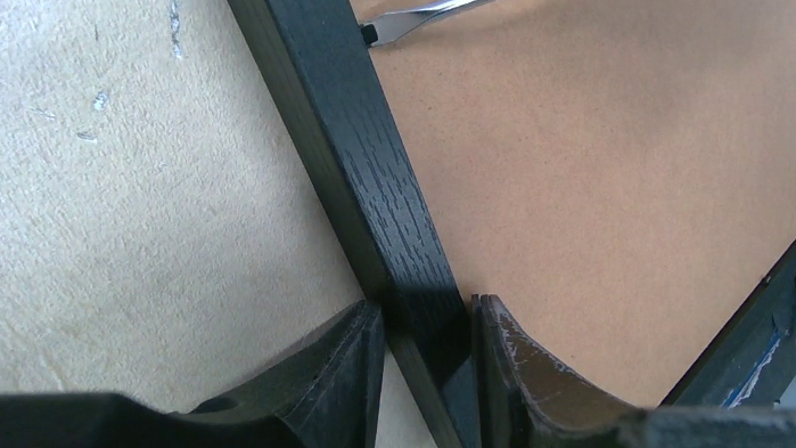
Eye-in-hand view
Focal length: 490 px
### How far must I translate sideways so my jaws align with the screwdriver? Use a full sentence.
The off-center distance of the screwdriver from the gripper centerline is 9 mm to the left.

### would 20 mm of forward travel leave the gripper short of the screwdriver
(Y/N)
Y

